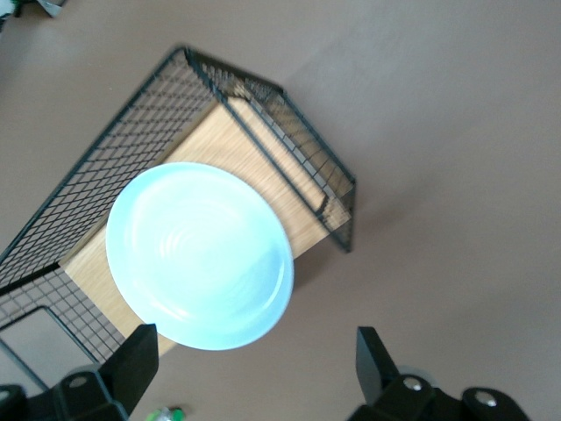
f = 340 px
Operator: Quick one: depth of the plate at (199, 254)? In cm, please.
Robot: approximately 31.3 cm
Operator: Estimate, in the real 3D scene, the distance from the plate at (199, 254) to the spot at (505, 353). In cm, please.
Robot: approximately 42.8 cm
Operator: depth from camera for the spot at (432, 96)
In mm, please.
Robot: approximately 395 mm
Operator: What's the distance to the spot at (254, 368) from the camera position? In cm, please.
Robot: approximately 55.2 cm
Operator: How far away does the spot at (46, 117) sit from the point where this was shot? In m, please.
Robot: approximately 0.518 m
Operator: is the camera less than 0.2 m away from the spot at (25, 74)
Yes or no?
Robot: no
